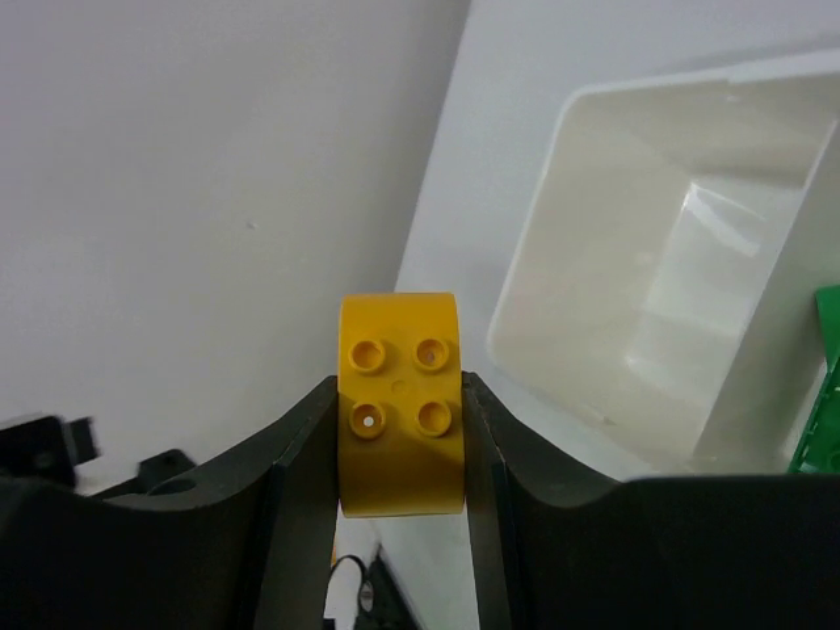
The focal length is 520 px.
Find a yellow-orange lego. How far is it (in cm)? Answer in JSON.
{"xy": [400, 429], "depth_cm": 12.4}
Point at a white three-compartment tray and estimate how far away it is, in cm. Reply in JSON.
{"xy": [677, 248], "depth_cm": 28.3}
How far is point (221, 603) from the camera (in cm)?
6.0
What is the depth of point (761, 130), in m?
0.198
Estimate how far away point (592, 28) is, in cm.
37.7
